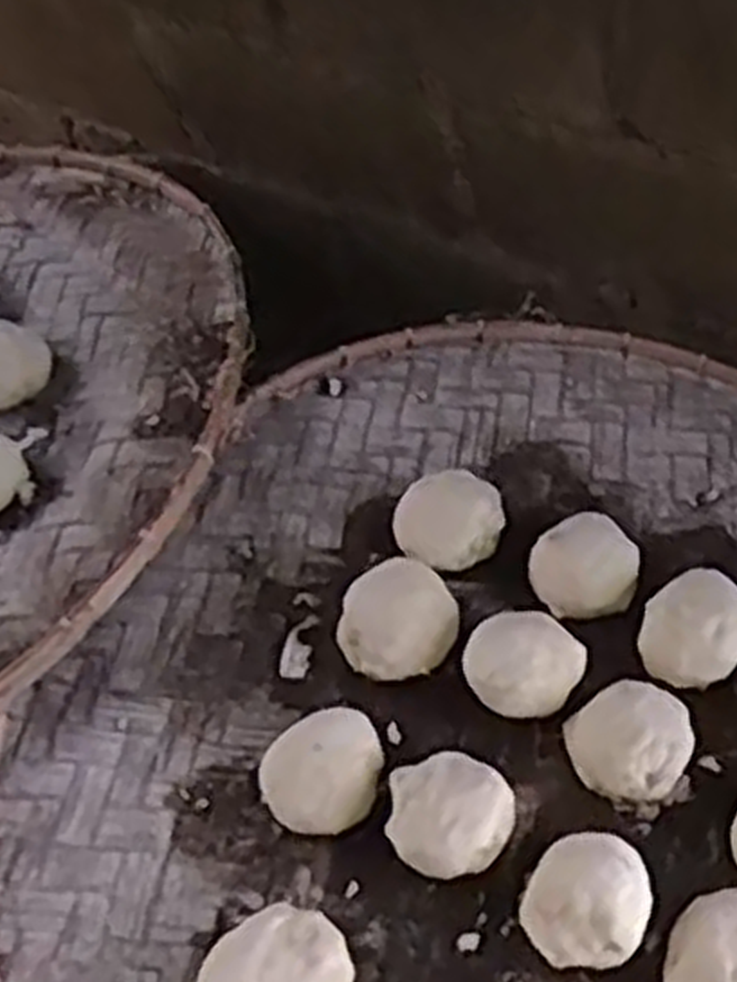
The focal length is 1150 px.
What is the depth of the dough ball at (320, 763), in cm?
76.7
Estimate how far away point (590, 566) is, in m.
0.844
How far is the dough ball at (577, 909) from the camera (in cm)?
71.0
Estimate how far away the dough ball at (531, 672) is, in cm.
80.8
